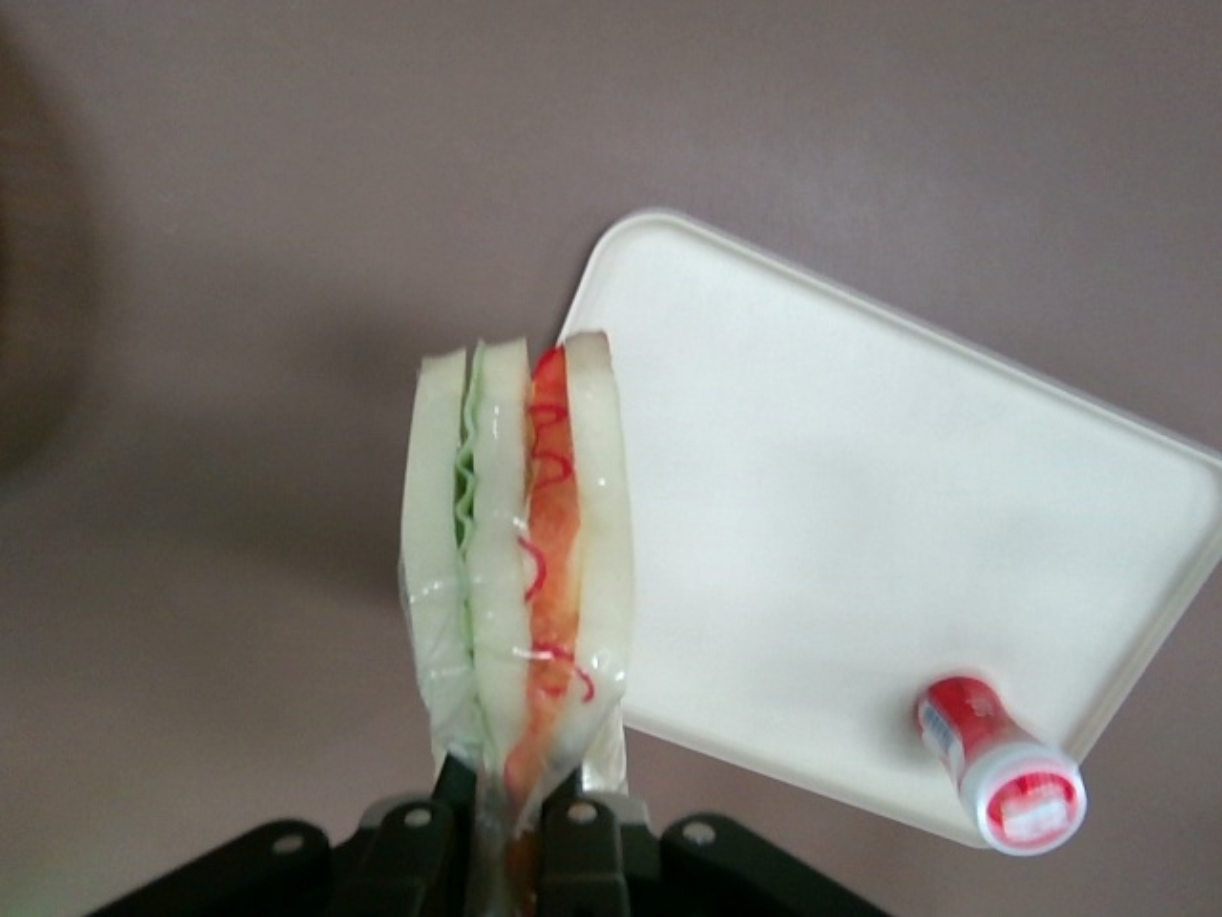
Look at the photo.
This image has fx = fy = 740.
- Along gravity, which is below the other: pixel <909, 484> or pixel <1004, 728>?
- Pixel <909, 484>
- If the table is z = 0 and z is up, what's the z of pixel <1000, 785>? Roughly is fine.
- Approximately 8 centimetres
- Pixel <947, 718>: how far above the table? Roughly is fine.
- Approximately 3 centimetres
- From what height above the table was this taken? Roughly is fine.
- Approximately 39 centimetres
